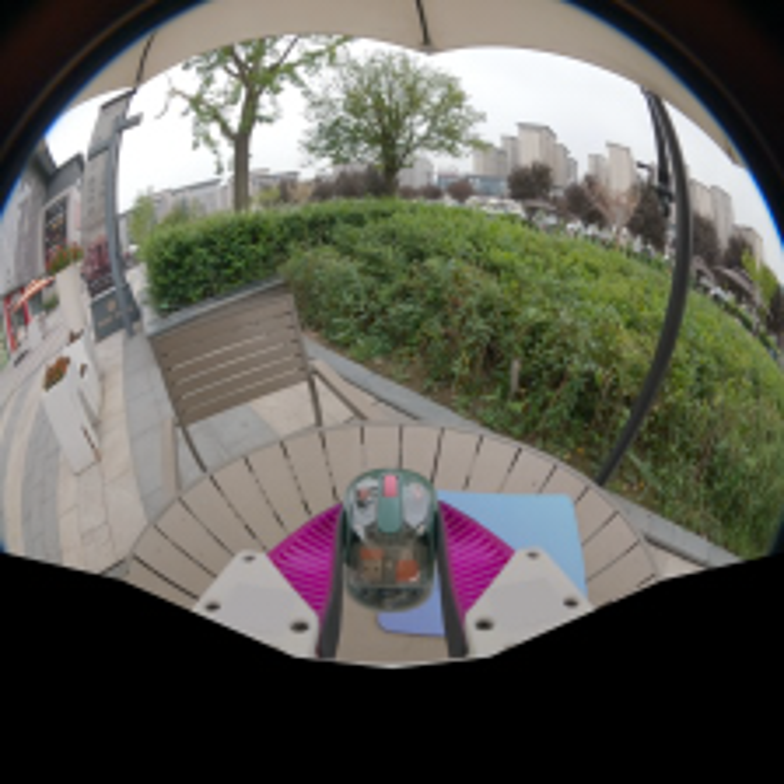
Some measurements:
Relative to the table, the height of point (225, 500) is 0 cm.
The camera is 37 cm above the table.
